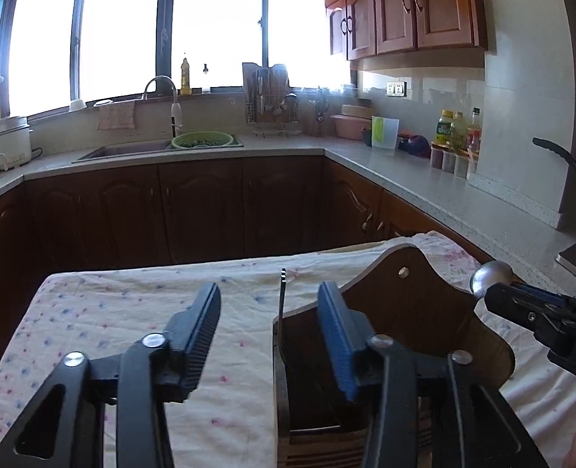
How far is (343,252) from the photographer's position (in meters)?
0.48

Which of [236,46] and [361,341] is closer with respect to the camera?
[361,341]

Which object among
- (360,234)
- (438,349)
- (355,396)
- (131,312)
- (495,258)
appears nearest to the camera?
(355,396)

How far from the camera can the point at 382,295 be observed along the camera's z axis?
151mm

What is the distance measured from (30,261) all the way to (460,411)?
149.4 cm

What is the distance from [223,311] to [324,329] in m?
0.26

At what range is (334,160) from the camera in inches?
42.76

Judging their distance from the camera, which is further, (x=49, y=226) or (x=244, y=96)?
(x=244, y=96)

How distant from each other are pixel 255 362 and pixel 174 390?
0.765 feet

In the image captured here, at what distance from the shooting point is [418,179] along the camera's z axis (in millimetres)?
781

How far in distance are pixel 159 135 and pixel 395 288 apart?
5.292ft

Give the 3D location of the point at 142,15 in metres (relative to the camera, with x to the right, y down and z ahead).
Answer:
(-0.915, -1.407, 1.219)

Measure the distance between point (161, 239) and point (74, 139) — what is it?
948mm

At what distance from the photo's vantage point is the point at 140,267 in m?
1.20

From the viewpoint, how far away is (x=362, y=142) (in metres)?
1.42

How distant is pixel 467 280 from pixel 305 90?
1.40m

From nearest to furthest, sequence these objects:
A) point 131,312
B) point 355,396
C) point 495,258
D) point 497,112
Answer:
point 355,396 < point 131,312 < point 495,258 < point 497,112

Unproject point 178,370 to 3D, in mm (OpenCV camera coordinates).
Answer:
(-32, 41, 72)

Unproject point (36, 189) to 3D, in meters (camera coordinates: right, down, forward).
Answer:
(-1.130, -0.181, 0.881)

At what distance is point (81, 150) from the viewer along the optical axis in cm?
125.9

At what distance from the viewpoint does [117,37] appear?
4.052 feet

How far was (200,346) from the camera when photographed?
0.279ft

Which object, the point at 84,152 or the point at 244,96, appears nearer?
the point at 84,152
